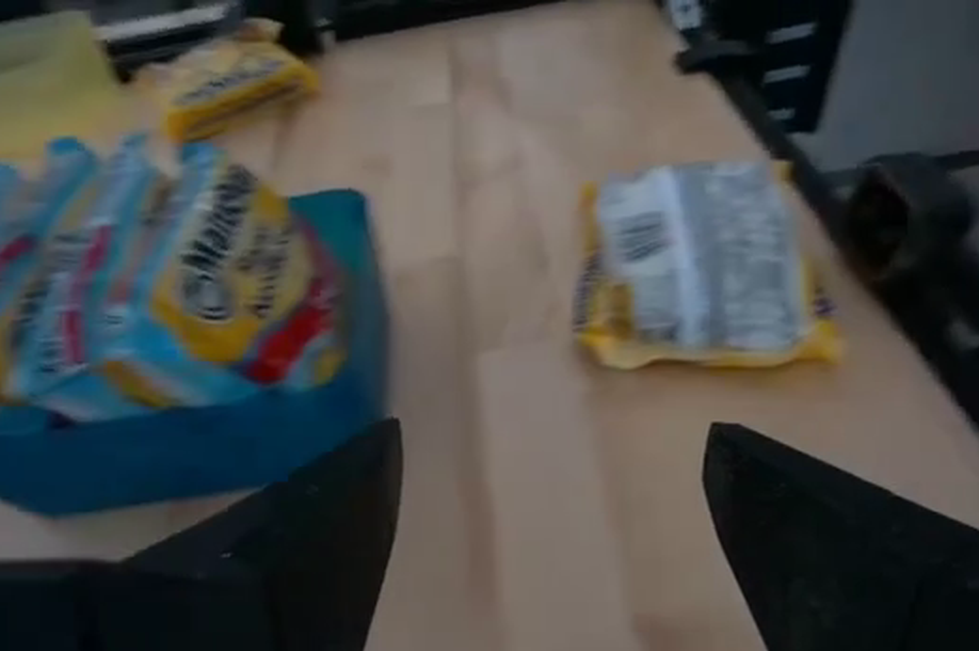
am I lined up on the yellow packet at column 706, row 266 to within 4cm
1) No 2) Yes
1
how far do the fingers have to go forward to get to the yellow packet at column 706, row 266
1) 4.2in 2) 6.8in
2
